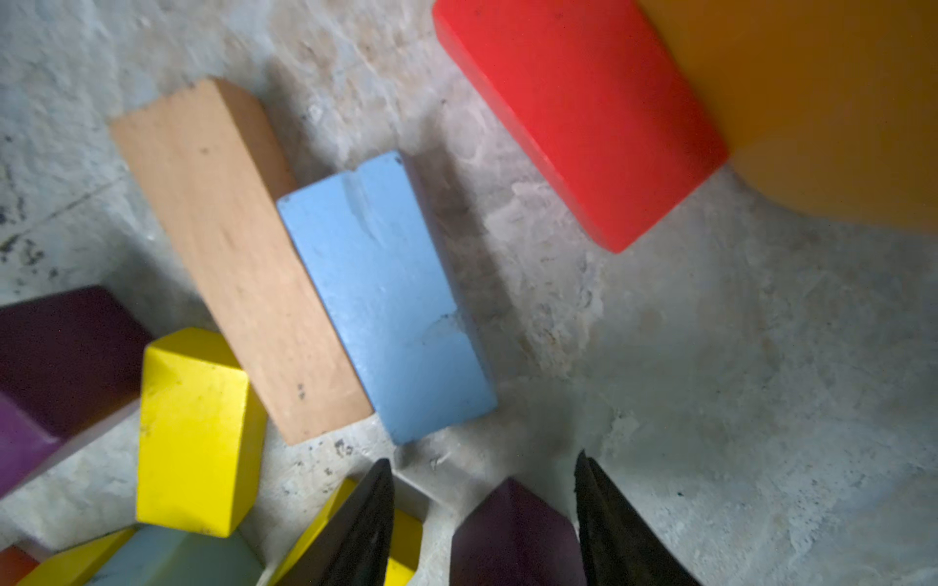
**Relative to the gripper's current aim, how far over and up or down is the blue block at 356,220?**
Slide 0.026 m to the left and 0.069 m up.

**The blue block at 356,220: how far in front of the fingers, along the direction the hand points?**
Something like 0.005 m.

